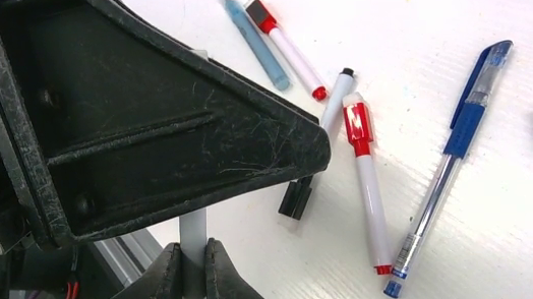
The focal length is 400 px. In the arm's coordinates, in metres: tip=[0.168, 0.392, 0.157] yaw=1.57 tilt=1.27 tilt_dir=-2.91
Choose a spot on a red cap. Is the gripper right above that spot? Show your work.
Red cap: pixel (355, 109)
Spot straight below the gripper: (195, 251)
Error right in the picture ≈ 0.034 m
Error up in the picture ≈ 0.100 m
Picture right, in the arm's axes = (cos(yaw), sin(yaw)) = (cos(1.57), sin(1.57)) = (0.001, 1.000)
Picture up, in the arm's axes = (-sin(yaw), cos(yaw)) = (-1.000, 0.001)
Move = error right * picture right + error up * picture up = 0.034 * (0.001, 1.000) + 0.100 * (-1.000, 0.001) = (-0.100, 0.034) m
Goal = tip + move = (0.168, 0.392) + (-0.100, 0.034) = (0.068, 0.426) m
Distance to move = sqrt((-0.100)^2 + 0.034^2) = 0.106 m
Lined up (within 0.02 m)? 0.106 >= 0.02, so no
